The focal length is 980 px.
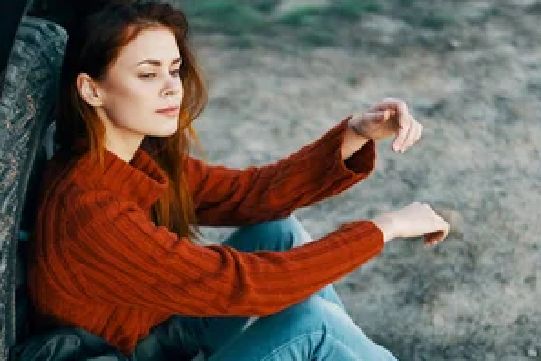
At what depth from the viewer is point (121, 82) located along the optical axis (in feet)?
7.23

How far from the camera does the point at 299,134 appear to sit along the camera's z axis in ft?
12.7

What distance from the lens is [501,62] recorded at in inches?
171

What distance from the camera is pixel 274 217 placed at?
8.76ft

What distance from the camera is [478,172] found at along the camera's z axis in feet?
12.1

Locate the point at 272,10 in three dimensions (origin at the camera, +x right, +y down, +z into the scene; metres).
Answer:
(0.01, -0.80, 4.68)

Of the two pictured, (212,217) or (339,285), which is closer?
(212,217)

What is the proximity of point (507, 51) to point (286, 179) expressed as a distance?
2124 millimetres

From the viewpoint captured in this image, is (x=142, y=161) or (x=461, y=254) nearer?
(x=142, y=161)

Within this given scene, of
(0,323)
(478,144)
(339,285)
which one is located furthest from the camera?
(478,144)

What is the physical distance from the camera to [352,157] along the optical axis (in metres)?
2.67

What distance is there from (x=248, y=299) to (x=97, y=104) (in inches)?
21.9

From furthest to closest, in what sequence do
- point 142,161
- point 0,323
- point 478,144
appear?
1. point 478,144
2. point 142,161
3. point 0,323

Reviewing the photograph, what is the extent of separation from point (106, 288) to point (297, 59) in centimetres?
241

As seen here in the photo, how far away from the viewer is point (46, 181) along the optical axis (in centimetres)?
217

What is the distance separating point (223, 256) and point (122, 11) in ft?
1.99

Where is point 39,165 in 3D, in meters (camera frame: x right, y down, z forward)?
(-0.54, -0.04, 2.28)

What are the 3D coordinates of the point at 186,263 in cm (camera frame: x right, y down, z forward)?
(-18, 17, 205)

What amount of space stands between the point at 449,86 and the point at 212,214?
5.95ft

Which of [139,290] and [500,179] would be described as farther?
[500,179]

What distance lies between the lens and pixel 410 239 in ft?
11.1

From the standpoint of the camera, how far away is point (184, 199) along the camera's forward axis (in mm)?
2489

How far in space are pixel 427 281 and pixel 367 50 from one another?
1502 millimetres
